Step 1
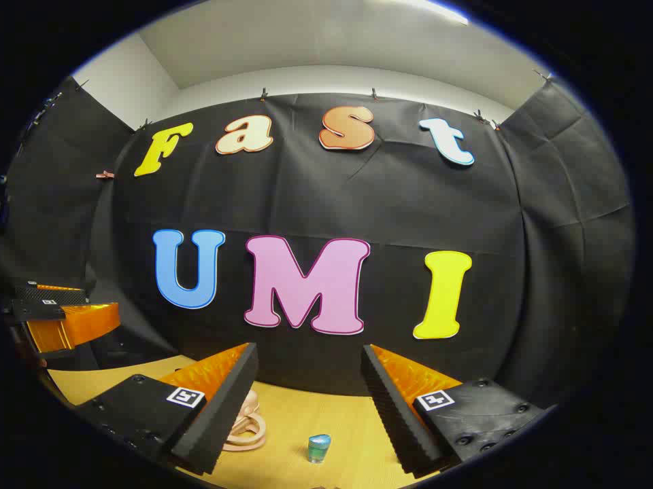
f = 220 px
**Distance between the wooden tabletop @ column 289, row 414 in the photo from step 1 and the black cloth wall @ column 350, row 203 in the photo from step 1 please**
About 788 mm.

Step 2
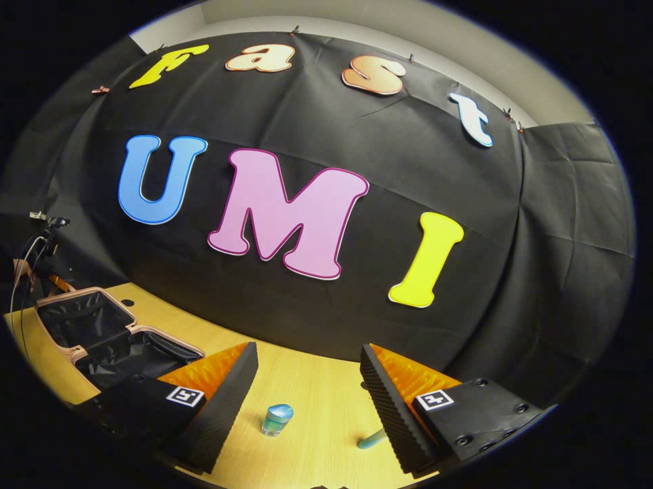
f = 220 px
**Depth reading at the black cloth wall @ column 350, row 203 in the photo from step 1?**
Somewhere near 650 mm.

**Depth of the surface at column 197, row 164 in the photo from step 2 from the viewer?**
Approximately 487 mm.

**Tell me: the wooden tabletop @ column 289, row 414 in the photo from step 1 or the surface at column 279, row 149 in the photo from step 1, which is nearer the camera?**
The wooden tabletop @ column 289, row 414 in the photo from step 1, I think.

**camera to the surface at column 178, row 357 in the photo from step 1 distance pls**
Roughly 682 mm.

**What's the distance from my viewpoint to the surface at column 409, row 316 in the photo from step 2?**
Maybe 605 mm.

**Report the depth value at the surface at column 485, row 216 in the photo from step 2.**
Looks like 580 mm.

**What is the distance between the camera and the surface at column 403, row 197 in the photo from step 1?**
Depth: 645 mm.

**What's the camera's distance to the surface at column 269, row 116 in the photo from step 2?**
I'd estimate 495 mm.

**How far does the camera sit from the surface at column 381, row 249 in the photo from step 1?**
Depth: 614 mm.

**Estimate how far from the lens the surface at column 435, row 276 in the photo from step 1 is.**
Depth: 586 mm.

